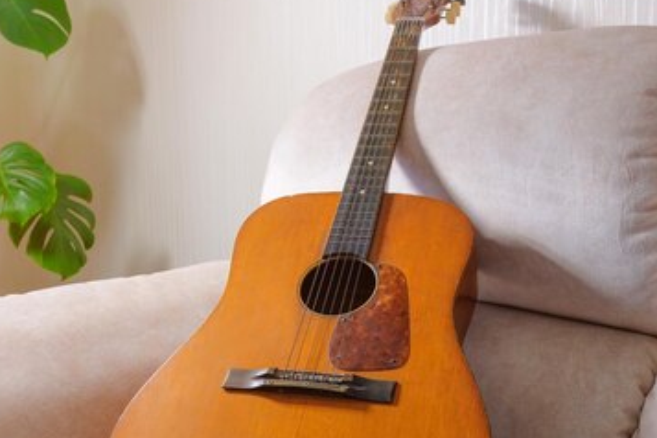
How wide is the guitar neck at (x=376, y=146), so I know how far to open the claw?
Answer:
6 centimetres
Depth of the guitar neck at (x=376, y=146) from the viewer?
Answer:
167 centimetres
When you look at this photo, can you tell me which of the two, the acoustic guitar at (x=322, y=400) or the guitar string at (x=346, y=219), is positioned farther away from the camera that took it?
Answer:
the guitar string
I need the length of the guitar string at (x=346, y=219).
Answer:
56 centimetres
